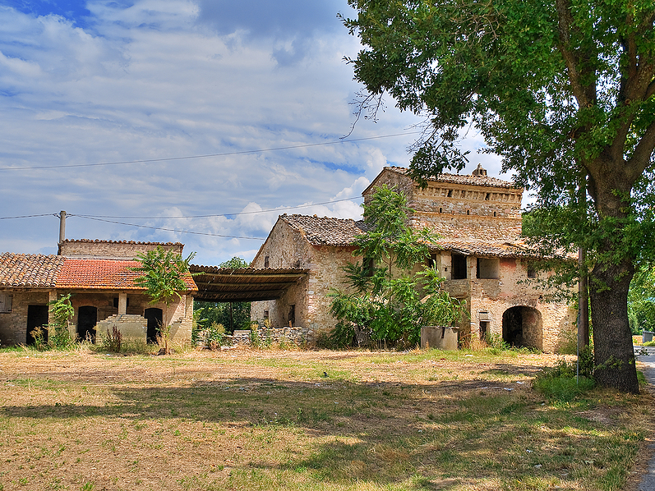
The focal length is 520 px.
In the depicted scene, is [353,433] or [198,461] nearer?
[198,461]

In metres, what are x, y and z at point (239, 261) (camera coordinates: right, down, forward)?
(-7.07, 1.29, 42.02)

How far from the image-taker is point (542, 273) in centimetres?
2254

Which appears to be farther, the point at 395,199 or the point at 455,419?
the point at 395,199

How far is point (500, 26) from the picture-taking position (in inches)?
379

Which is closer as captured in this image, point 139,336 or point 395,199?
point 139,336

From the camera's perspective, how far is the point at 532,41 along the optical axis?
335 inches

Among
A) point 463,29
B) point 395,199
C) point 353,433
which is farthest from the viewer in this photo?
point 395,199

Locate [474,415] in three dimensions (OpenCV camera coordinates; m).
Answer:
(2.34, 2.71, 8.29)

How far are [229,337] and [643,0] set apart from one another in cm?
1691

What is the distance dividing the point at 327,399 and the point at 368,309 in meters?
11.4

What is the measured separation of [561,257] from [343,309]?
1148 centimetres

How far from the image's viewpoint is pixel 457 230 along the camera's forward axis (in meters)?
26.3

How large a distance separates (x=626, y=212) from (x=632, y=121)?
68.3 inches

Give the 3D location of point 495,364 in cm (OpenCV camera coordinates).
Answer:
(515, 365, 1603)

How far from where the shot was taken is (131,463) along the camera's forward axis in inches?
218

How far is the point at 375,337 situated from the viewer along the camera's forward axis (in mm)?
20917

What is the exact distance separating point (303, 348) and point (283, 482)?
1629 centimetres

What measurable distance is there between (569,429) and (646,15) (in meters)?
6.71

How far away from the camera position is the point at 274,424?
742 centimetres

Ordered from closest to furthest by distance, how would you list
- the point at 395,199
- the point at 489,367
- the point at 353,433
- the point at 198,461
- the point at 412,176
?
the point at 198,461
the point at 353,433
the point at 412,176
the point at 489,367
the point at 395,199

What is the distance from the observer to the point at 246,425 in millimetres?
7342

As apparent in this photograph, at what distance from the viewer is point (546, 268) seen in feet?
34.6
